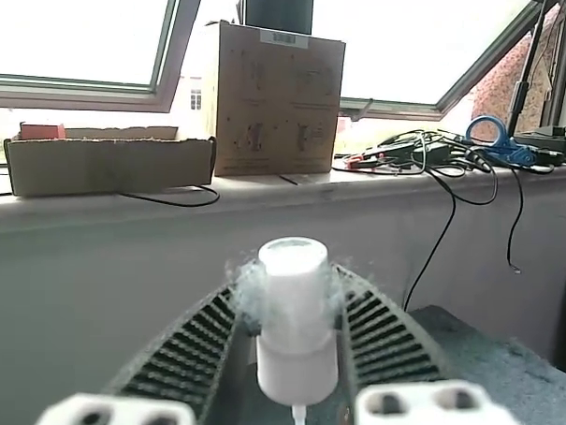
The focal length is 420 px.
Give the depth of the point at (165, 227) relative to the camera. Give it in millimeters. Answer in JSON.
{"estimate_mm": 486}
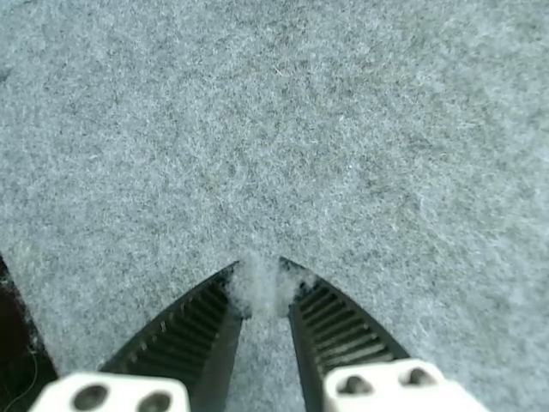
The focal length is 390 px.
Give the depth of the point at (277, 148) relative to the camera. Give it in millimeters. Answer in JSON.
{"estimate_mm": 148}
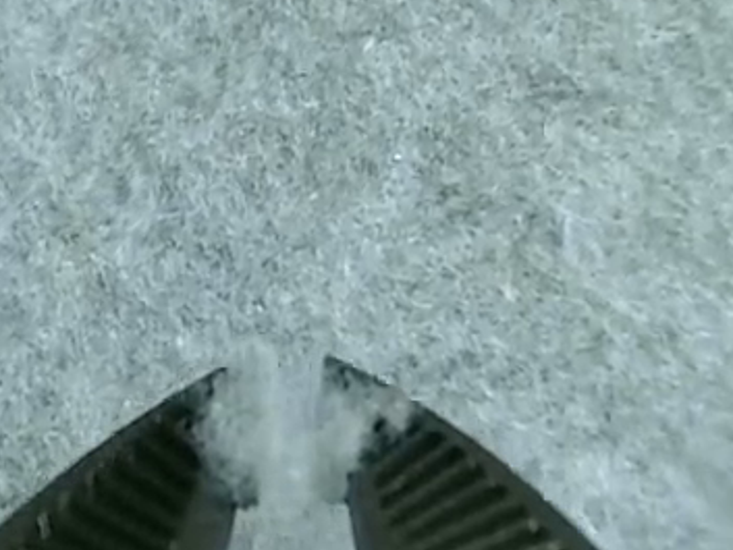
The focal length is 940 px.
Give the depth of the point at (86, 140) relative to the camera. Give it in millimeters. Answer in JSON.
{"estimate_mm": 153}
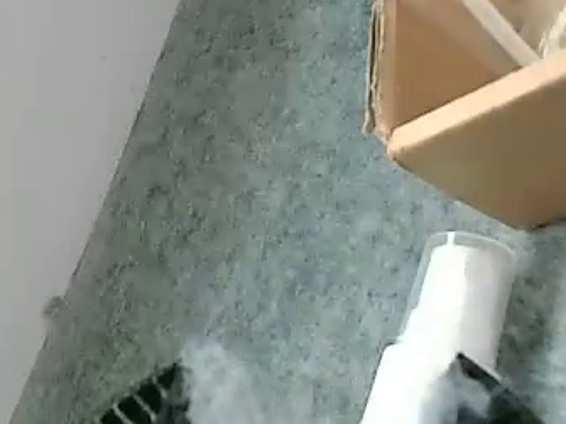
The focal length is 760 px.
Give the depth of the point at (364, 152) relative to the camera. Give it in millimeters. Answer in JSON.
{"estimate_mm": 213}
